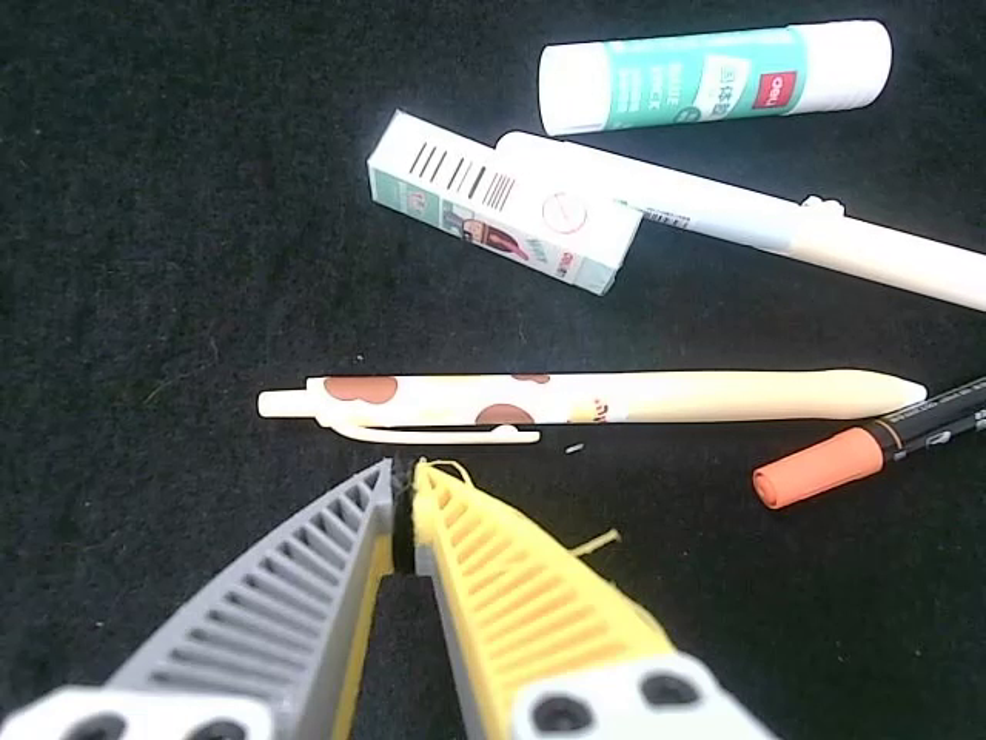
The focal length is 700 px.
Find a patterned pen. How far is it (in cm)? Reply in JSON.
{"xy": [617, 398], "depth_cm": 15.5}
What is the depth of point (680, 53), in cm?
17.2
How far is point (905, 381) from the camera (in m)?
0.16
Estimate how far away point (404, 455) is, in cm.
15.8
